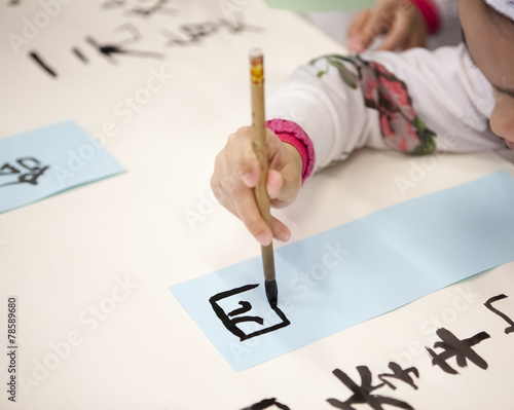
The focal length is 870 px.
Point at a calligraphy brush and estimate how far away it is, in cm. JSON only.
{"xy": [262, 161], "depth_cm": 70.4}
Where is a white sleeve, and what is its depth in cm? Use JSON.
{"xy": [390, 103], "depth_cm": 94.7}
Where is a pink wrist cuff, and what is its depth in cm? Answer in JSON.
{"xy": [296, 142], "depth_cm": 84.3}
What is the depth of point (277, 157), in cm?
77.5
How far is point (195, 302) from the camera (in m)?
0.76
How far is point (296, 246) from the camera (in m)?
0.82
